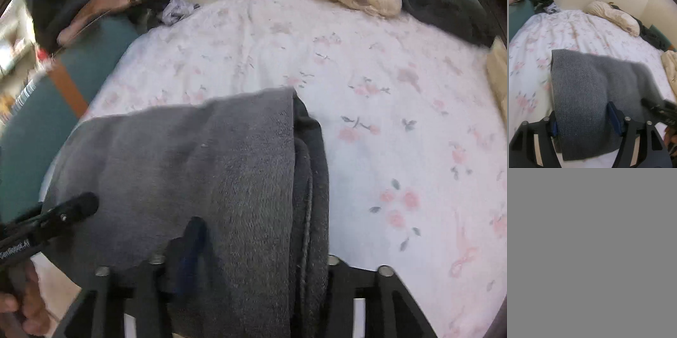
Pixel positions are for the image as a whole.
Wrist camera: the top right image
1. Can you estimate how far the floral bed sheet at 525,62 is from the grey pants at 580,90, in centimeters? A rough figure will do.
I get 18 centimeters.
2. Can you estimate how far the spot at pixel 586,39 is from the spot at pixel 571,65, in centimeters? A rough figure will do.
I get 22 centimeters.
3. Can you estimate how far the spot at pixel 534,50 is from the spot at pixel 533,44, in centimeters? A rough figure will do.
I get 4 centimeters.
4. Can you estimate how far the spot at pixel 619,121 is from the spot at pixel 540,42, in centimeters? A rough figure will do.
I get 31 centimeters.
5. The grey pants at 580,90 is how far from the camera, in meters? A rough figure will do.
Close to 0.10 meters.
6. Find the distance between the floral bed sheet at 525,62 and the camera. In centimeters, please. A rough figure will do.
The depth is 15 centimeters.
